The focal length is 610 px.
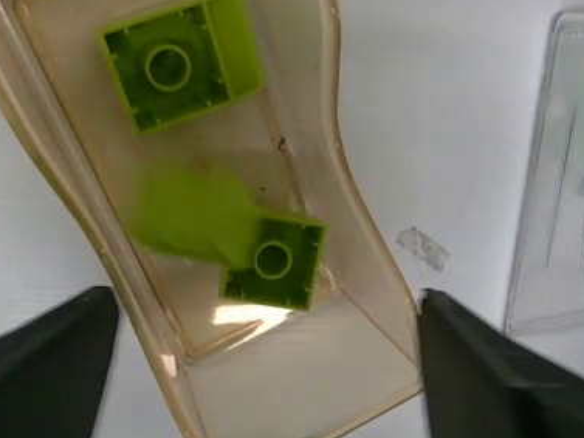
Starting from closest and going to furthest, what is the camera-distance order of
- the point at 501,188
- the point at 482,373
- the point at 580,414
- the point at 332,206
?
1. the point at 580,414
2. the point at 482,373
3. the point at 332,206
4. the point at 501,188

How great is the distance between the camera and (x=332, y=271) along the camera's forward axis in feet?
0.822

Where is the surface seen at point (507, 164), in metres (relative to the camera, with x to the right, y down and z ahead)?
(0.093, -0.023, 0.265)

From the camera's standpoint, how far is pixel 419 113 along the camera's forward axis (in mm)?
240

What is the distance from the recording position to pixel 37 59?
18.5cm

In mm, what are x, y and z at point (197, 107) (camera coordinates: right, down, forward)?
(-28, -33, 184)

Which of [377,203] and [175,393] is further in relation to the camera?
[377,203]

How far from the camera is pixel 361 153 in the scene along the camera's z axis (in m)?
0.238

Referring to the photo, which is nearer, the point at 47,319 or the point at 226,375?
the point at 47,319

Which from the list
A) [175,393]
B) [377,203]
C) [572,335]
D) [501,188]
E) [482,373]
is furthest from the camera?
[572,335]

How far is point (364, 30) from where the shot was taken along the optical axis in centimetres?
22.0

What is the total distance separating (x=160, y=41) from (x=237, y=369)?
127mm

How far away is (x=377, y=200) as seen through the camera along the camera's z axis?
0.247 metres

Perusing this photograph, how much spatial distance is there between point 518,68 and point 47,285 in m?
0.200

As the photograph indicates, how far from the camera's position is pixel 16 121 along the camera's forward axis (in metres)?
0.129

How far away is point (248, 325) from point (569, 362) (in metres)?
0.190

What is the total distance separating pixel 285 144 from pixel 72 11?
8.3 cm

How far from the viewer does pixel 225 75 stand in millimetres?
182

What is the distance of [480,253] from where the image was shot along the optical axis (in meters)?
0.278

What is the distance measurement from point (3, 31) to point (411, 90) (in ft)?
0.469

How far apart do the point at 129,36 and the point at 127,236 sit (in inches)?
2.85

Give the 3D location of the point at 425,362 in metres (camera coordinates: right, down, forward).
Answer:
(0.030, 0.032, 0.136)

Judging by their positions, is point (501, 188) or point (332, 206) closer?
point (332, 206)
